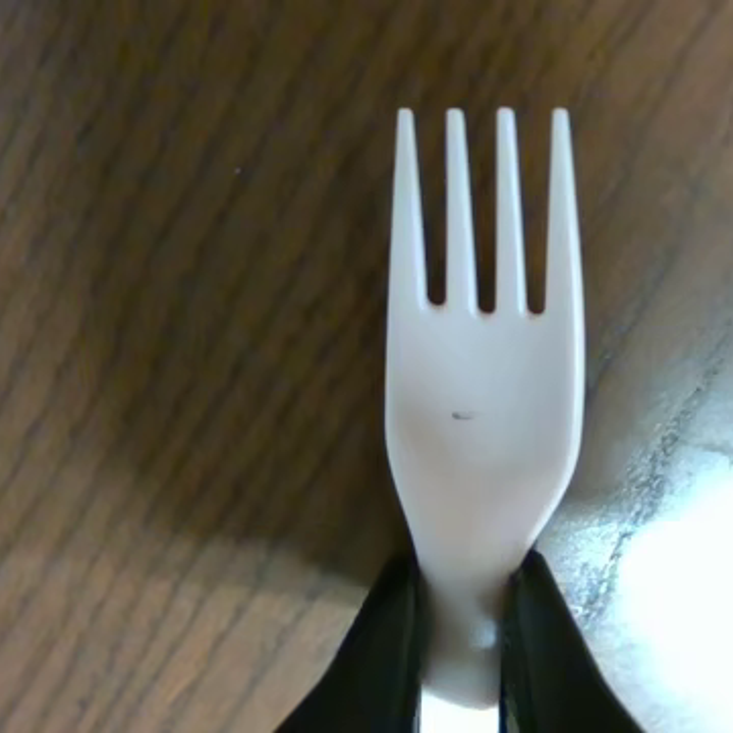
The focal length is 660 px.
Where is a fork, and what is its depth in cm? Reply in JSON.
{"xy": [483, 367], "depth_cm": 8.3}
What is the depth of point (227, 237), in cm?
8.5
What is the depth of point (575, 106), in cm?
7.8
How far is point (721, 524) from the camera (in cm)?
9.2
